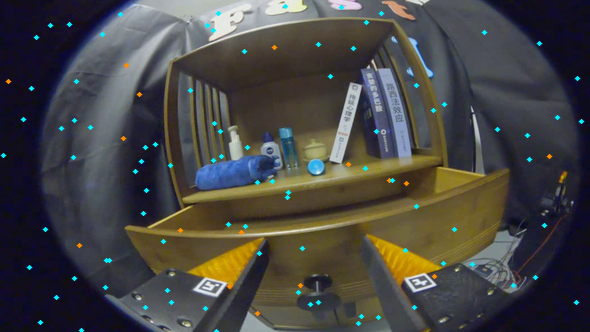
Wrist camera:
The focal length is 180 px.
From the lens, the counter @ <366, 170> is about 30.7 cm away.
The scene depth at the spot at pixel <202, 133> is 47.1 cm.
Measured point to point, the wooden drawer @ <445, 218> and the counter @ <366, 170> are 18.7 cm apart.
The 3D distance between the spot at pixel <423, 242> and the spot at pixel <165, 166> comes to 89.6 cm.
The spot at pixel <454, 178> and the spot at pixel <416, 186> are 14.2 cm apart.
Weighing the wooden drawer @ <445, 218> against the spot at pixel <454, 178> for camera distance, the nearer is the wooden drawer @ <445, 218>.
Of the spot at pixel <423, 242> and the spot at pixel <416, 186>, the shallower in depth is the spot at pixel <423, 242>.
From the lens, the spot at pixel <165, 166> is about 67.5 cm away.
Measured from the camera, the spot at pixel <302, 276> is 14.5 cm away.
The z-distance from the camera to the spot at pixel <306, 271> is 14.4 cm.
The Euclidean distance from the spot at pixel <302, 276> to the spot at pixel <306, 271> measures 1.0 cm.
